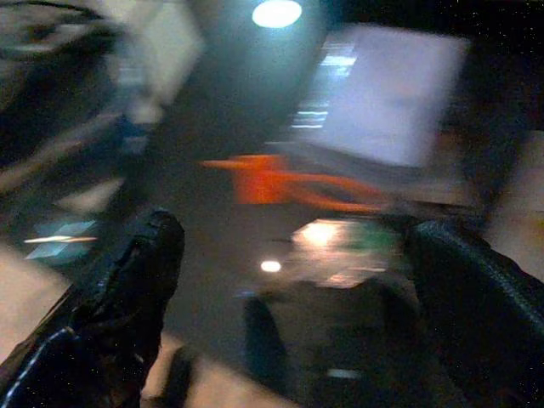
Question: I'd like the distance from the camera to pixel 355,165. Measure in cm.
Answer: 14.4 cm

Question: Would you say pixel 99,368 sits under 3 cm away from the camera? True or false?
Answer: False

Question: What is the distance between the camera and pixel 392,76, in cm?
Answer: 15.9 cm

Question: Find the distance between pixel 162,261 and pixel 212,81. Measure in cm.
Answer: 14.2 cm

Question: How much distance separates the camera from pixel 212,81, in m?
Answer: 0.197 m

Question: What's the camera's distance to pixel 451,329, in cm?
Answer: 7.6 cm

